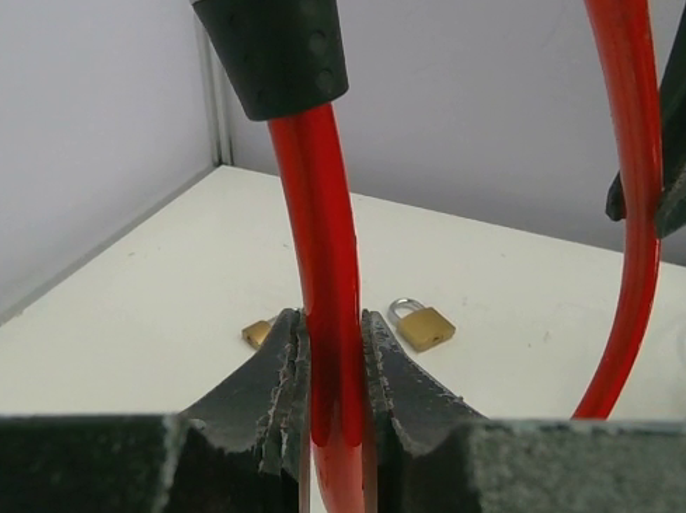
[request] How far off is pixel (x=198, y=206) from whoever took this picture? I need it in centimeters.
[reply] Pixel (x=198, y=206) has a depth from the camera of 78.4 centimeters.
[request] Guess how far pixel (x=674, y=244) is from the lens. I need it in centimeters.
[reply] From the viewpoint of this photo, pixel (x=674, y=244) is 72.5 centimeters away.
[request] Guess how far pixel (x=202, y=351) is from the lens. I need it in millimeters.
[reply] In camera coordinates, pixel (x=202, y=351) has a depth of 553 millimeters.
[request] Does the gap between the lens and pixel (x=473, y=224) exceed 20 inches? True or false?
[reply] true
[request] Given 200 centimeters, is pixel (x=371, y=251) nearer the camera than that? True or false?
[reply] true
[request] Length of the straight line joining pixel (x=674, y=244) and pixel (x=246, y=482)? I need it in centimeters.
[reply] The 3D distance between pixel (x=674, y=244) and pixel (x=246, y=482) comes to 80.7 centimeters.
